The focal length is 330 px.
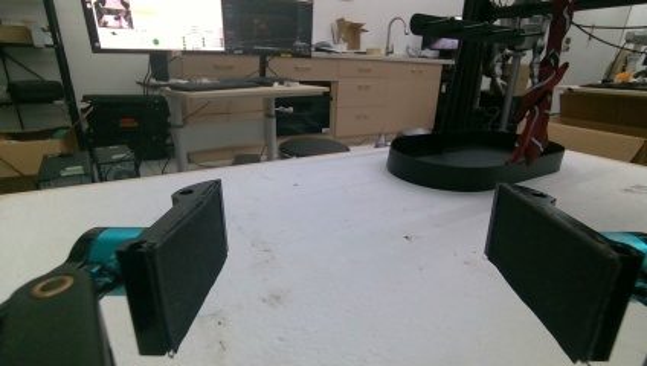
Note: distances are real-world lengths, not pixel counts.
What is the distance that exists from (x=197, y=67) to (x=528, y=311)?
2.526 metres

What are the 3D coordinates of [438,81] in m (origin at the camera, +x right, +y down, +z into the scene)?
(1.180, -1.044, 3.393)

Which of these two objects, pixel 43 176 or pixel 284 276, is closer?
pixel 284 276

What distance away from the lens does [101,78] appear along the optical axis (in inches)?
102.08

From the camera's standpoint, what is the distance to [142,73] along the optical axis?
270.2 centimetres

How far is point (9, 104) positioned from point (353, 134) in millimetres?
2599

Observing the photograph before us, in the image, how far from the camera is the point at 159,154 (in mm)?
2425

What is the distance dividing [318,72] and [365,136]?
793 mm

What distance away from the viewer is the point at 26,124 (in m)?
2.411

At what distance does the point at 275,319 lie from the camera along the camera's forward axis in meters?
0.187

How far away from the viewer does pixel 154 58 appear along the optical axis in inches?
62.88

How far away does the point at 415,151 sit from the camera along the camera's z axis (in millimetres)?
520

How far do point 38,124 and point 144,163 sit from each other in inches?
33.72

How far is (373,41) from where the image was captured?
320.5cm

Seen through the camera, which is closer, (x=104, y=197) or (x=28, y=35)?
(x=104, y=197)

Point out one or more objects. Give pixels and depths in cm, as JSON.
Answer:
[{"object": "desk", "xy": [237, 92], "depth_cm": 144.1}, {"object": "monitor", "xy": [156, 25], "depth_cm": 146.3}]

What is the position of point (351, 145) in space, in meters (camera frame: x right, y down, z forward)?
(0.269, -0.361, 3.191)

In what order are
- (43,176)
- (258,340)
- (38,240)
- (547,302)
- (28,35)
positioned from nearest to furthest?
(547,302), (258,340), (38,240), (43,176), (28,35)
